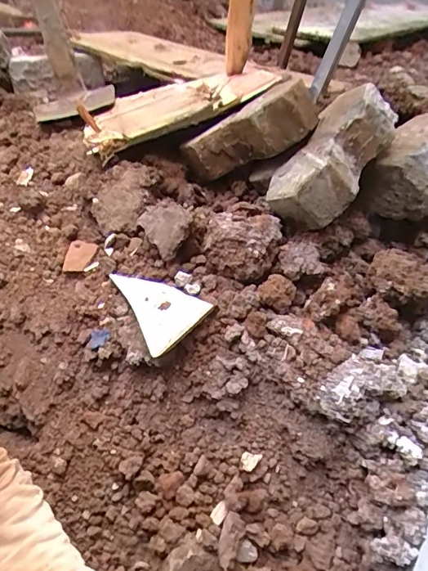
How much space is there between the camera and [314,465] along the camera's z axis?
1.574 feet

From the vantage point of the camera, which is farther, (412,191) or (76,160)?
(76,160)

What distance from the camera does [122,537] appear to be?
467 millimetres

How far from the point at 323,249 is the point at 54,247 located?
355mm

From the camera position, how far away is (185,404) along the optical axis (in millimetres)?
506

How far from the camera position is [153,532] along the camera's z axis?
0.46 m

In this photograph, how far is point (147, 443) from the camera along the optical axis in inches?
19.42

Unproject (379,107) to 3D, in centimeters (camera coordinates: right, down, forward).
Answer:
(21.3, -22.9, 58.9)

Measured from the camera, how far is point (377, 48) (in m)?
1.43

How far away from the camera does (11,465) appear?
13.47 inches

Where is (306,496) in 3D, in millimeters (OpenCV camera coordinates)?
(99, 225, 489)

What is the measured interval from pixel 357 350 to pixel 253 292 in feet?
0.43

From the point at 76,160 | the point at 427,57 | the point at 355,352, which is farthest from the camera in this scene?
the point at 427,57

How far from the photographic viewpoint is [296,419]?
1.581 feet

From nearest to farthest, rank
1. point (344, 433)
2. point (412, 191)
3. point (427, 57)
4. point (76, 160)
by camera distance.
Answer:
1. point (344, 433)
2. point (412, 191)
3. point (76, 160)
4. point (427, 57)

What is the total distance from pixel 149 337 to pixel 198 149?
302 millimetres

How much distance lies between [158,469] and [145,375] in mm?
100

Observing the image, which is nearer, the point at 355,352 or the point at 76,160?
the point at 355,352

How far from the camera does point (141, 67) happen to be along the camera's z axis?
0.99 m

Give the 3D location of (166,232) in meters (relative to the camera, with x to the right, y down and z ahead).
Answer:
(-0.058, -0.064, 0.553)

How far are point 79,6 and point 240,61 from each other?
98.2cm

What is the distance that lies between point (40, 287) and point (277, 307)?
298 mm
